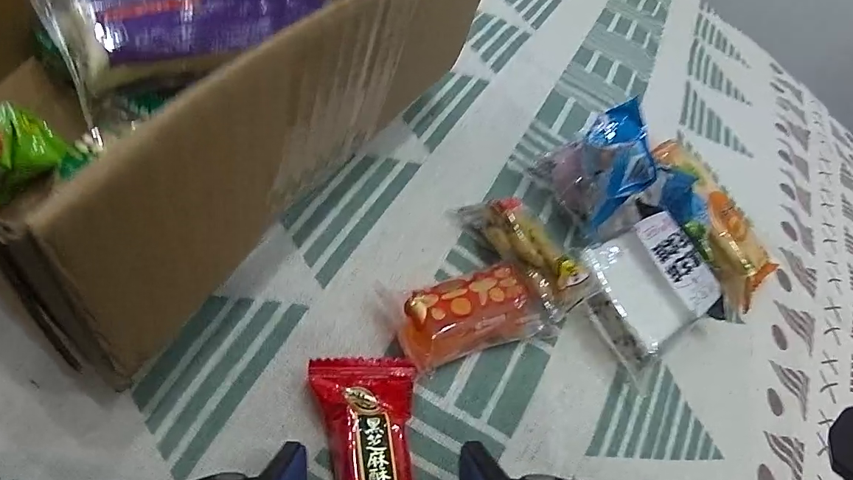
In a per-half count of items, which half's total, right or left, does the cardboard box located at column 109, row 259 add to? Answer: left
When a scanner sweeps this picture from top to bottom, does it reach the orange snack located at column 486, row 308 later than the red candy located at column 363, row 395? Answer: no
